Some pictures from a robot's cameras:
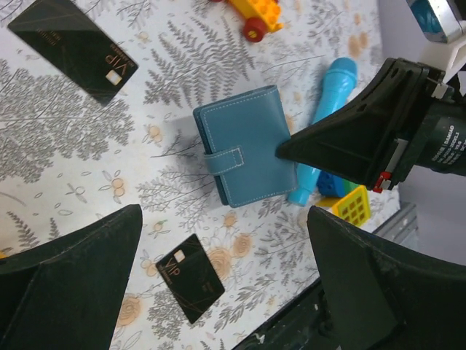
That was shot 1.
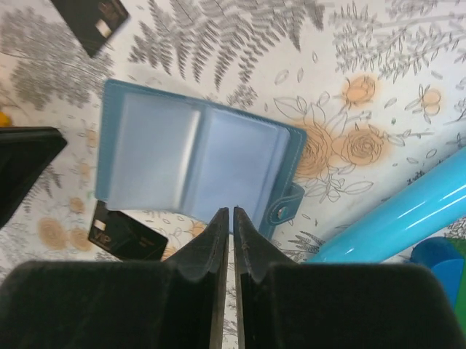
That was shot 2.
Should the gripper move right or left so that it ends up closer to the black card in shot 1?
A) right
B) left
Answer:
B
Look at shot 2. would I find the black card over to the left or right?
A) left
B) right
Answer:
A
